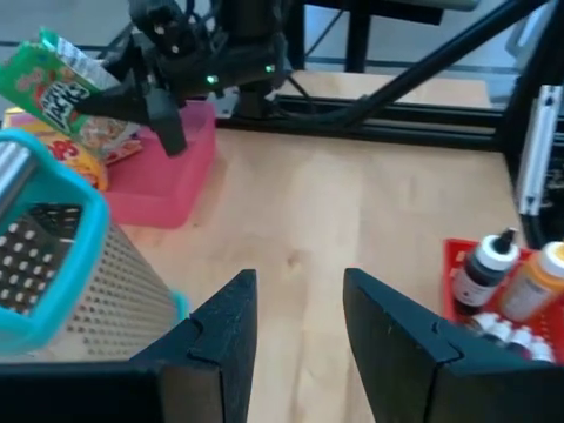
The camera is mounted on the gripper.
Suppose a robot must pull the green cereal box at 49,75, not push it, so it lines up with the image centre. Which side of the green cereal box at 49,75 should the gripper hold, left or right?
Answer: right
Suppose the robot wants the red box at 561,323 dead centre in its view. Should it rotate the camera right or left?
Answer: right
